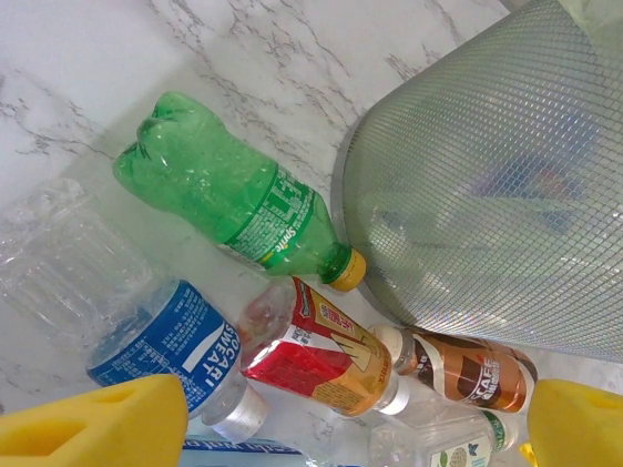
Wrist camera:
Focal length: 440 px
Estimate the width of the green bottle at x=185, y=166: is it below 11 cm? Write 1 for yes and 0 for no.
1

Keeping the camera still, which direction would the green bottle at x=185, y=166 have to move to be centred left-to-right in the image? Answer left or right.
right

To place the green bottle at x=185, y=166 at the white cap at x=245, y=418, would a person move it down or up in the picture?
down

